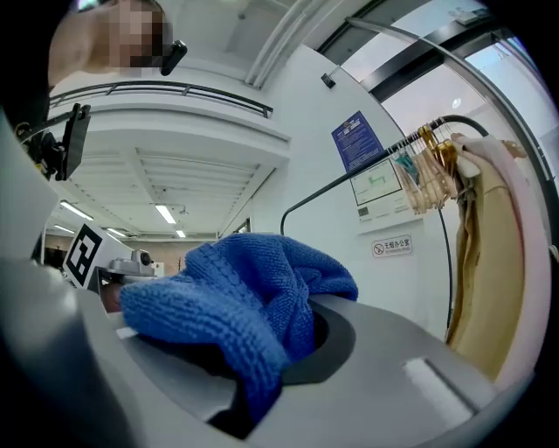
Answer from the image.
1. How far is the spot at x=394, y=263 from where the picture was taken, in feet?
2.0
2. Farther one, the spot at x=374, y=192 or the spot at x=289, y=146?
spot at x=289, y=146
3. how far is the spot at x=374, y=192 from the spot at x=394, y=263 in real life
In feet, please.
1.5
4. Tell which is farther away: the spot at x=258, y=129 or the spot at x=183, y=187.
spot at x=183, y=187
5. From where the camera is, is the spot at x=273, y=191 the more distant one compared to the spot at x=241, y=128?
yes
